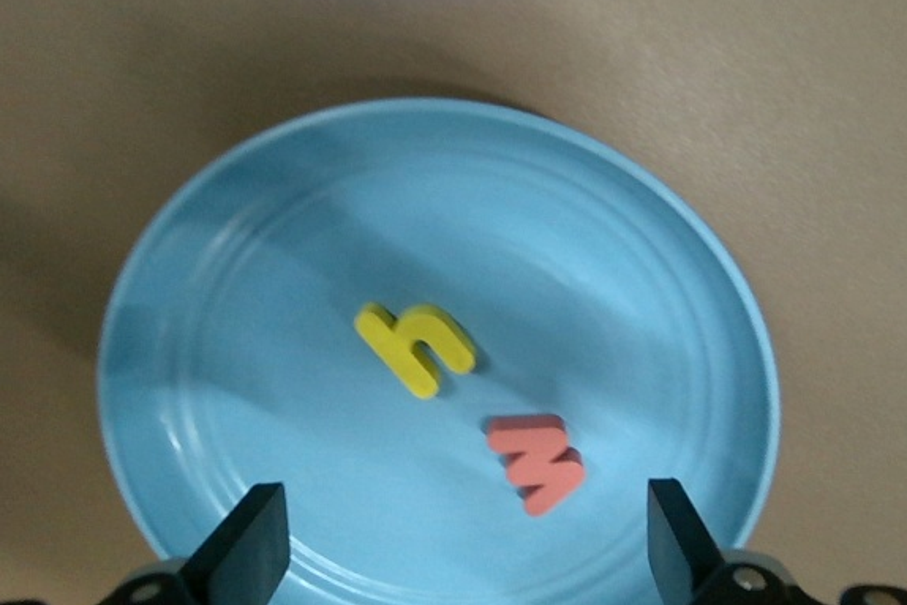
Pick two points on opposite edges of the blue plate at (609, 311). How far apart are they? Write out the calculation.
True size ≈ 18.8 cm
Edge pixels: (100, 371), (773, 371)
Size in pixels = 773 − 100 = 673 px
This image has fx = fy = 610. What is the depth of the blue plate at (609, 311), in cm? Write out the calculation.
Depth = focal length × true size / size in pixels = 610 × 18.8 / 673 = 17.0 cm
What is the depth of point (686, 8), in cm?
16.3
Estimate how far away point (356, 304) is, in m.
0.186
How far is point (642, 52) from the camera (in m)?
0.167
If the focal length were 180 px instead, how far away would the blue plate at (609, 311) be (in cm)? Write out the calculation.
Depth = focal length × true size / size in pixels = 180 × 18.8 / 673 = 5.0 cm
